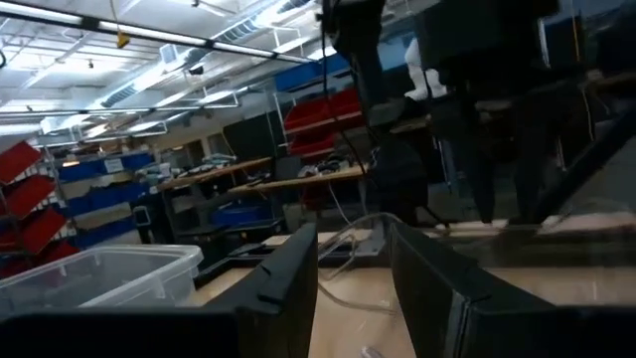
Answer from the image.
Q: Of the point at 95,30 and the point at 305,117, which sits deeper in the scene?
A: point at 305,117
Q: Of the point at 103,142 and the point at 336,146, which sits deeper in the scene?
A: point at 103,142
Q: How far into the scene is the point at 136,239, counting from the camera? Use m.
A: 3.78
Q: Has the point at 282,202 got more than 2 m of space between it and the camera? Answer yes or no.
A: yes
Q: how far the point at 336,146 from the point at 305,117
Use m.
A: 0.59
